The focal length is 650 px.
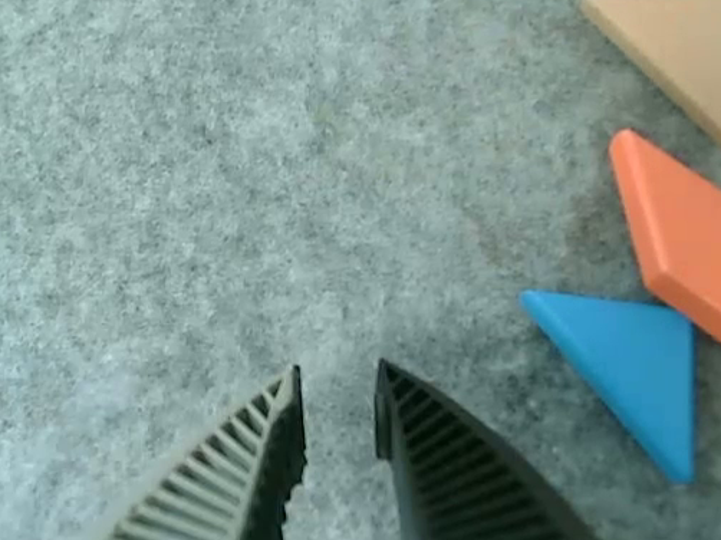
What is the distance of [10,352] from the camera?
0.460 feet

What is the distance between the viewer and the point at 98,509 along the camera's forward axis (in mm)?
133

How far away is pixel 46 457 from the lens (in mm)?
136

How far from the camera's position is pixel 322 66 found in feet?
0.470

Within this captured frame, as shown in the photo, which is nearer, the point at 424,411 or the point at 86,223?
the point at 424,411

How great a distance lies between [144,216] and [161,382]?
3.6cm

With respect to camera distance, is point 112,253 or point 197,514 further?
point 112,253

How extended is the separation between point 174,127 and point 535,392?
0.313ft

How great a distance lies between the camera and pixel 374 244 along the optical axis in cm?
13.5

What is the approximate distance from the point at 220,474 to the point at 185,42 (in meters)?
0.099

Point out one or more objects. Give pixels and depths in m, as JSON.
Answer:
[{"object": "blue triangle", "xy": [632, 375], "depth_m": 0.121}]

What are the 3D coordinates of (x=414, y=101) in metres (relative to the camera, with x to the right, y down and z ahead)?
(0.011, -0.036, 0.140)

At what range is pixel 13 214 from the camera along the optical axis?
14.5cm

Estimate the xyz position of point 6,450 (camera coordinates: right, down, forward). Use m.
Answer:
(-0.075, 0.038, 0.137)

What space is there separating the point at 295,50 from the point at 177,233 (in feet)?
0.156

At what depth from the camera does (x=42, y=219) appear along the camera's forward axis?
144 millimetres

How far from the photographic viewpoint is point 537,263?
0.430 ft

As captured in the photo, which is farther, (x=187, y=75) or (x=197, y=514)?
(x=187, y=75)
